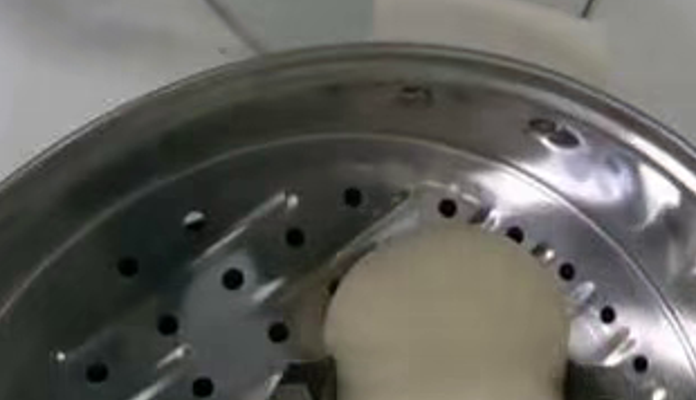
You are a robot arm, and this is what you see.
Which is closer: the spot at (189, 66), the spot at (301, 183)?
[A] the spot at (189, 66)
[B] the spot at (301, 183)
B
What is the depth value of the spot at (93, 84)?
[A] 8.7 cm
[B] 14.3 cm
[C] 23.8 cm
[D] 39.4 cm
D
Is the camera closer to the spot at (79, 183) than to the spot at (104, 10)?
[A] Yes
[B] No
A
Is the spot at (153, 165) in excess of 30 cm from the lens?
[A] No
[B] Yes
A
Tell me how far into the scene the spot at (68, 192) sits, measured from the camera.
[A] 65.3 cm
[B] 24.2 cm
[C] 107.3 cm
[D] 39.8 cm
B
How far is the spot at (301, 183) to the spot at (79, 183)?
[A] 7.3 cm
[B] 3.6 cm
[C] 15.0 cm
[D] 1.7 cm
A
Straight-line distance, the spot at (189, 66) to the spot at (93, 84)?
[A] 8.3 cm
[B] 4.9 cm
B
